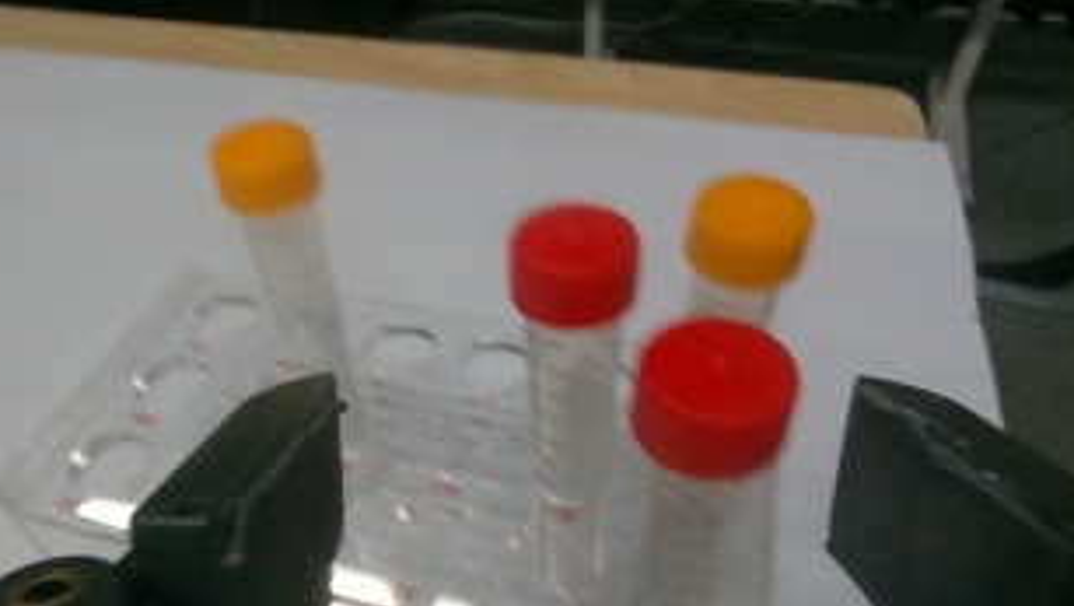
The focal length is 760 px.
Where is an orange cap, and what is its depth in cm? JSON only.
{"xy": [753, 211], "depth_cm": 12.7}
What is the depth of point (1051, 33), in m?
1.753
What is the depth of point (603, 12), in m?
1.605
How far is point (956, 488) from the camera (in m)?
0.075
